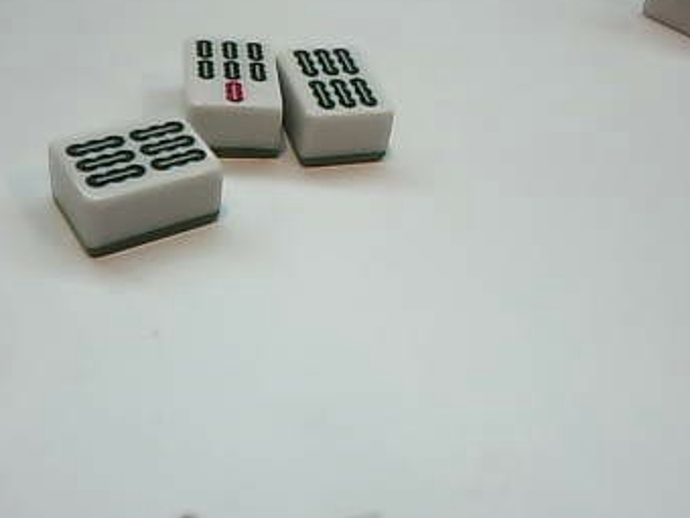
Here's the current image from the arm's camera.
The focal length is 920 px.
(1) Depth to the point at (484, 15), please.
Solution: 42 cm.
(2) At what distance from the camera does the point at (471, 283) appear?
Solution: 29 cm.
(3) Estimate, in the real 3D scene, the distance from the point at (110, 435) to the point at (484, 15).
Solution: 27 cm.
(4) Let me know the depth of the point at (110, 435).
Solution: 23 cm.
(5) Which one's nearer, the point at (287, 451) or the point at (510, 328)?
Solution: The point at (287, 451).
(6) Could you work out the distance between the point at (287, 451) and the point at (118, 147)?
Solution: 11 cm.
